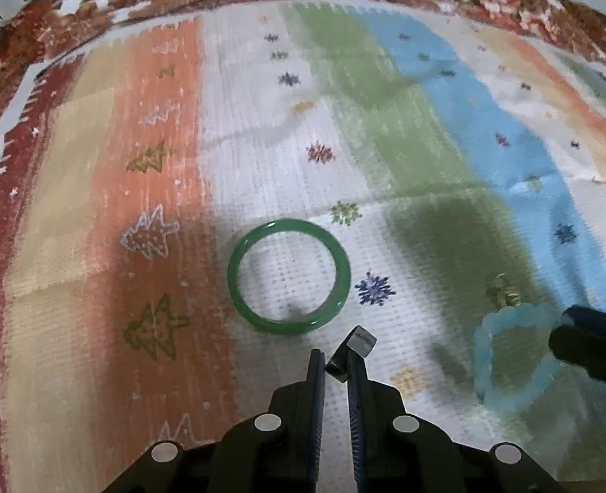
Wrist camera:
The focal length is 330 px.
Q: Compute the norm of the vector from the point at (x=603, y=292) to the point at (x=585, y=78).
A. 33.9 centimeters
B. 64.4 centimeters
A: B
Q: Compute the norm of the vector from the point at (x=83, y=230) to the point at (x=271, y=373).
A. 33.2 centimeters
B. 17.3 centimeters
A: B
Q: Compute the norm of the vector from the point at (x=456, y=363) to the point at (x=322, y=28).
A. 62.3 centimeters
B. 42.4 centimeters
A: B
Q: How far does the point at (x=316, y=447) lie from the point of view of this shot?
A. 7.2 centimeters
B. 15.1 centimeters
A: A
